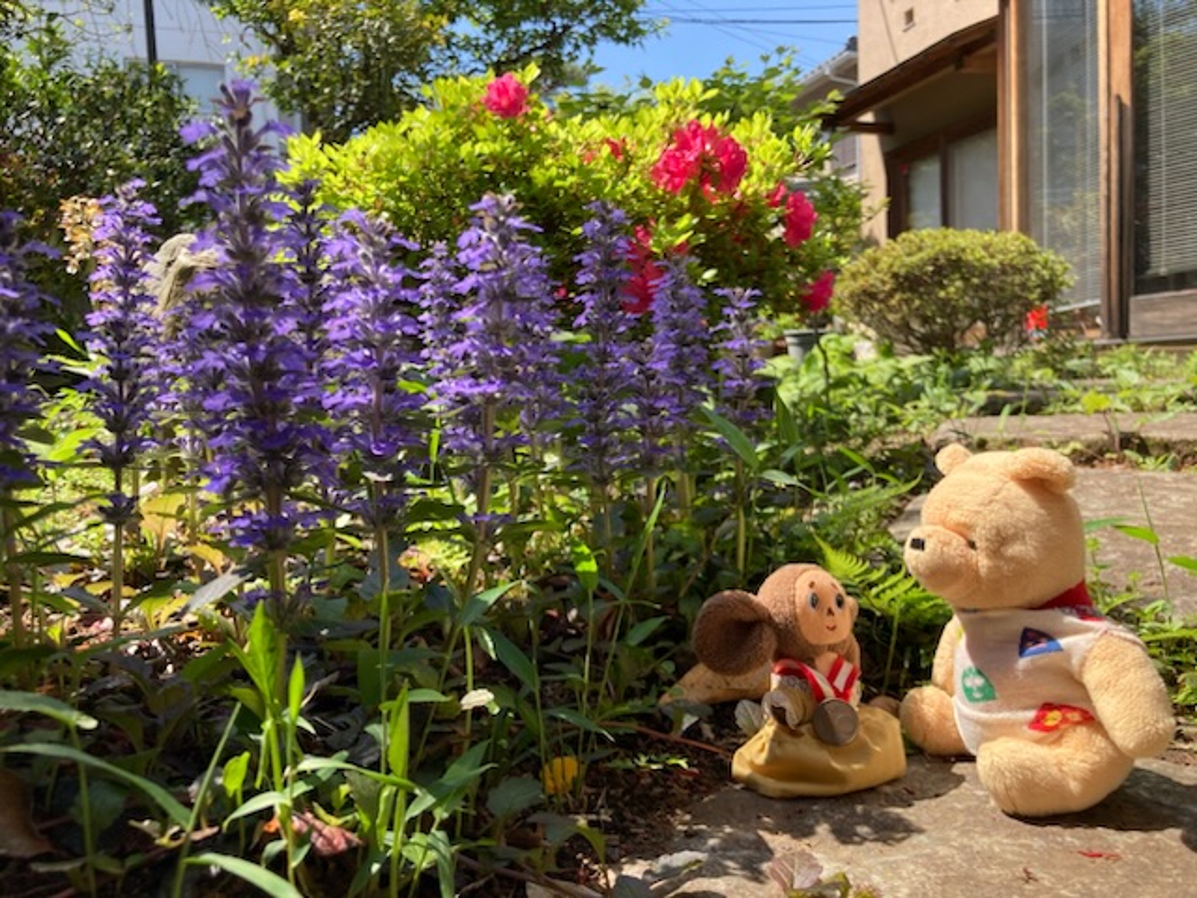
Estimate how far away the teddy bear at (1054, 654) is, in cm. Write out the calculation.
Edges: (937, 452), (1087, 810)
Physical size ≈ 15.0 cm
Apparent size = √((1087 − 937)² + (810 − 452)²) = 388 px
Focal length ≈ 950 px
Distance = focal length × physical size ÷ apparent size = 950 × 15.0 ÷ 388 = 36.7 cm
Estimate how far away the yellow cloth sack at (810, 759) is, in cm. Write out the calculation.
Edges: (731, 766), (905, 744)
Physical size ≈ 7.1 cm
Apparent size = √((905 − 731)² + (766 − 744)²) = 175 px
Distance = focal length × physical size ÷ apparent size = 950 × 7.1 ÷ 175 = 38.5 cm
